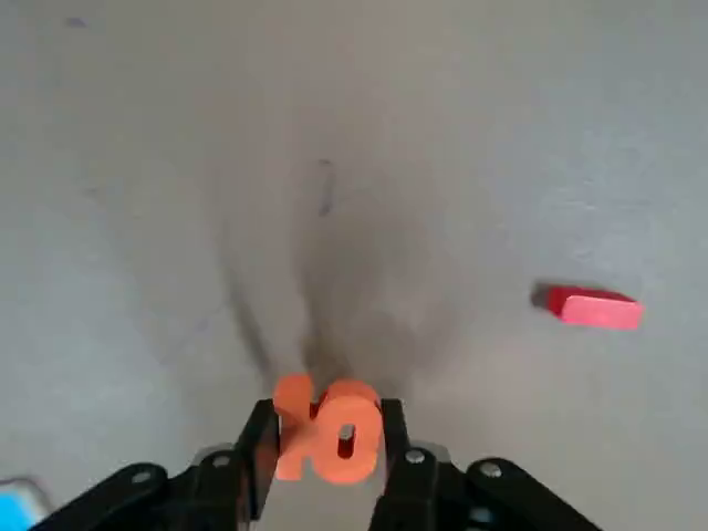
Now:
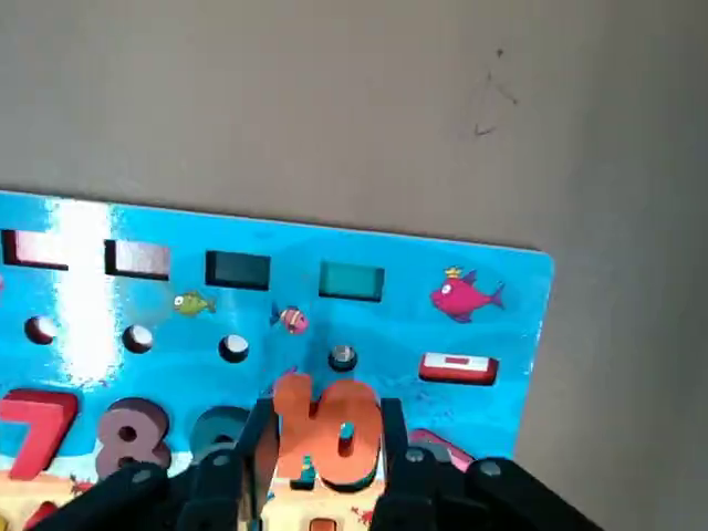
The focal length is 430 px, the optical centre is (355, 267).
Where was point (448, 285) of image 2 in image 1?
out of view
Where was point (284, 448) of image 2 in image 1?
moved
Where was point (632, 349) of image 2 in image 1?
hidden
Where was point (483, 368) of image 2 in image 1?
out of view
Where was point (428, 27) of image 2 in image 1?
out of view
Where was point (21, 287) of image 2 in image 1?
out of view
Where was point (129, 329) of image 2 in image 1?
out of view
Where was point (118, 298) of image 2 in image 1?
out of view
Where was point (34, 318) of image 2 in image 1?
out of view
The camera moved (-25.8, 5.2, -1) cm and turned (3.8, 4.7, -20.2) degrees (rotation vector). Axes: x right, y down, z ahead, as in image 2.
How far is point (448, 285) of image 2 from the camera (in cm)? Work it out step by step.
Same point in image 1: out of view, so can't triangulate
Estimated depth ~ 17.6 cm
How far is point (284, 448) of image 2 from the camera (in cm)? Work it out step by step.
Same point in image 1: it moved, so can't triangulate
Estimated depth ~ 14.7 cm
